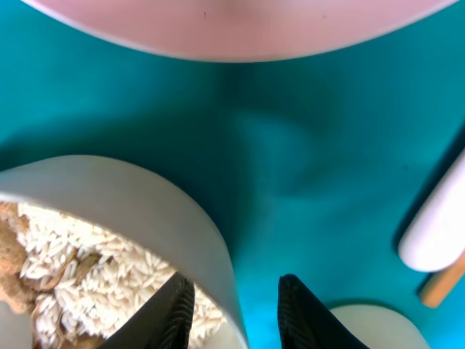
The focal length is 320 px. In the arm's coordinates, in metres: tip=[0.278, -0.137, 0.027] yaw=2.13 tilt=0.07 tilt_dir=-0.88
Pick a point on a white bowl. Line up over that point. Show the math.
White bowl: at (120, 207)
Where the gripper would land: (234, 274)
Error right in the picture ≈ -0.031 m
Error up in the picture ≈ 0.026 m
Picture right, in the arm's axes = (cos(yaw), sin(yaw)) = (cos(2.13), sin(2.13)) = (-0.531, 0.848)
Picture up, in the arm's axes = (-sin(yaw), cos(yaw)) = (-0.848, -0.531)
Move = error right × picture right + error up × picture up = -0.031 × (-0.531, 0.848) + 0.026 × (-0.848, -0.531) = (-0.006, -0.040) m
New position = tip + move = (0.278, -0.137) + (-0.006, -0.040) = (0.272, -0.177) m
Length of the move = √((-0.006)² + (-0.040)²) = 0.040 m
Lined up before the move (within 0.02 m)? 0.040 ≥ 0.02, so no
